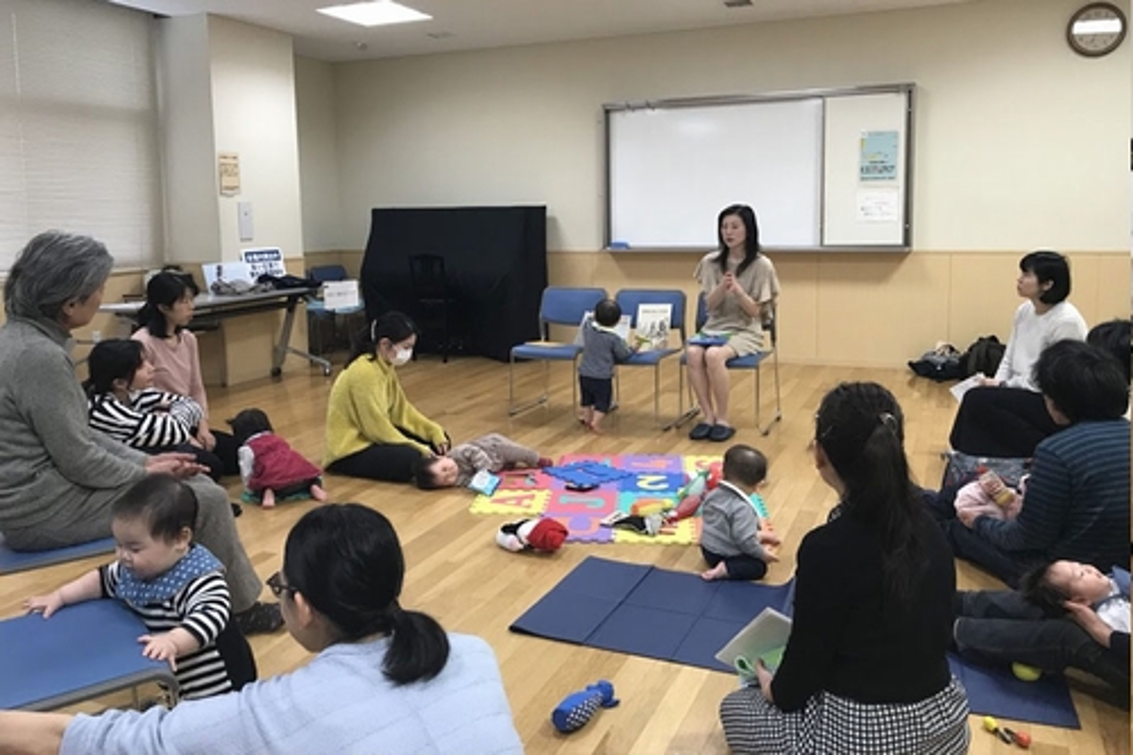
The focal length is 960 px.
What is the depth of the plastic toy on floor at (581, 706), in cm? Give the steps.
Edge pixels: (553, 725), (614, 686)
True span ≈ 18.7 cm
Apparent span = sqrt((614 - 553)^2 + (725 - 686)^2) = 72 px
Depth = focal length * true span / apparent span = 960 * 18.7 / 72 = 249.3 cm
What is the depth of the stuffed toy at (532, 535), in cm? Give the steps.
Edge pixels: (497, 535), (568, 535)
True span ≈ 27.4 cm
Apparent span = 568 - 497 = 71 px
Depth = focal length * true span / apparent span = 960 * 27.4 / 71 = 370.5 cm
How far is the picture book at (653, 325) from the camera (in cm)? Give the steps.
Edge pixels: (653, 303), (653, 349)
True span ≈ 29.3 cm
Apparent span = 349 - 303 = 46 px
Depth = focal length * true span / apparent span = 960 * 29.3 / 46 = 611.5 cm
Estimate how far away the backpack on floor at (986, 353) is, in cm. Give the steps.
Edge pixels: (961, 356), (1003, 356)
True span ≈ 29.9 cm
Apparent span = 1003 - 961 = 42 px
Depth = focal length * true span / apparent span = 960 * 29.9 / 42 = 683.4 cm
